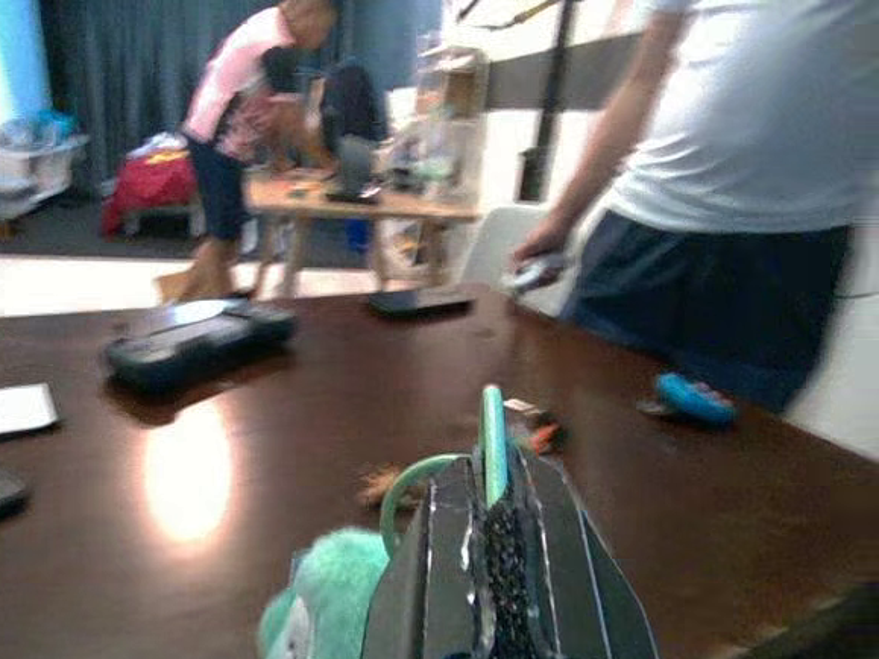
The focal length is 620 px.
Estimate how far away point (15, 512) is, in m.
0.418
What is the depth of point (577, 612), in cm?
7.1
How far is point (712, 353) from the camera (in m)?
0.897
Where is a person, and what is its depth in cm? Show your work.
Position in the image: (727, 182)
Edges: (610, 100), (851, 232)
Span in pixels = √((851 - 610)² + (232 - 100)²) = 275 px
Physical span ≈ 38.3 cm
Depth = focal length × physical span / span in pixels = 620 × 38.3 / 275 = 86.3 cm
